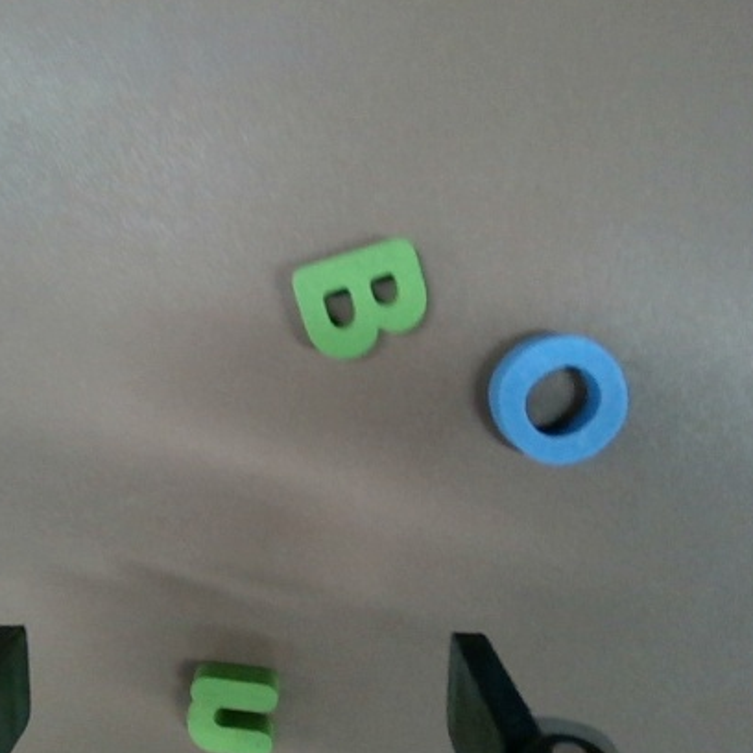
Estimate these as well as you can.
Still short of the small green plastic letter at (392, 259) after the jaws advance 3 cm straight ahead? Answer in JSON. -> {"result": false}
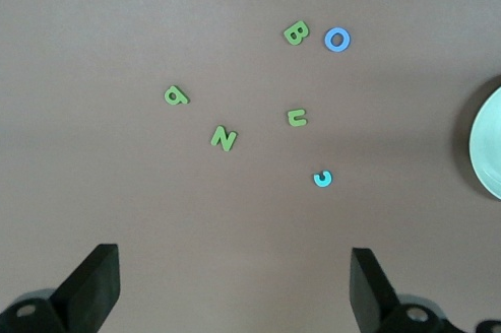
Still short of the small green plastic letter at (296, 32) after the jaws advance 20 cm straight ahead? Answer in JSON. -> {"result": true}
